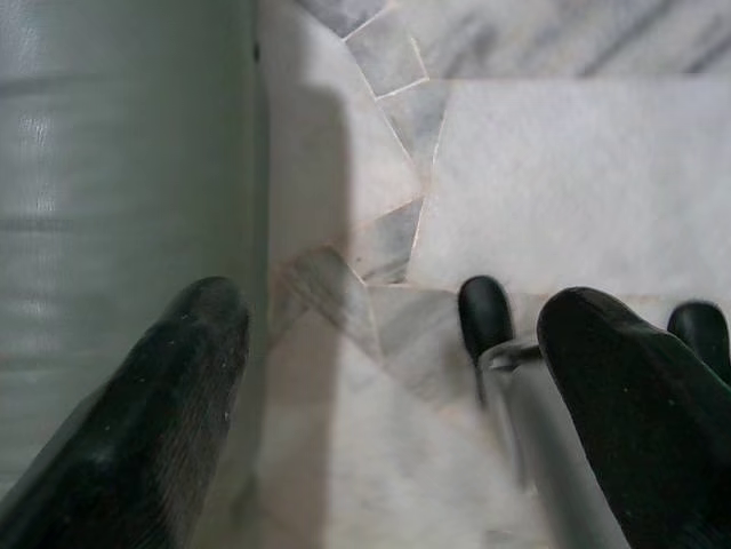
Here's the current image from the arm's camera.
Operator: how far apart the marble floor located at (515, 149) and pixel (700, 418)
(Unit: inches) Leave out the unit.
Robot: 24.7
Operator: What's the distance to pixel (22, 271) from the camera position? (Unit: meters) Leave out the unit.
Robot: 0.268
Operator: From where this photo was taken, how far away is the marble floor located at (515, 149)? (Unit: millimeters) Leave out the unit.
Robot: 639
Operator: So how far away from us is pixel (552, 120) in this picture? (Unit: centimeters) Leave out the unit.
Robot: 63.1
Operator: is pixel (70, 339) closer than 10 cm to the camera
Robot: Nope
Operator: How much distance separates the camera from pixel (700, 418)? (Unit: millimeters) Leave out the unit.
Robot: 61
